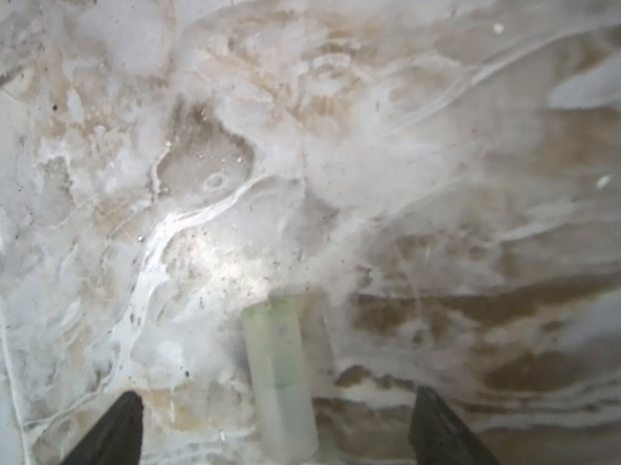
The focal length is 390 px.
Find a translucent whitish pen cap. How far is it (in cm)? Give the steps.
Position in the image: (272, 328)
Edges: (253, 386), (307, 377)
Size in the image = √((307 − 253)² + (386 − 377)²) = 55 px
Physical size ≈ 1.7 cm
Distance from the camera = focal length × physical size ÷ size in the image = 390 × 1.7 ÷ 55 = 12.1 cm
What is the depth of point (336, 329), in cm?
10.8
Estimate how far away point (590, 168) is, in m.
0.087
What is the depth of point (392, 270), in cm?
10.2
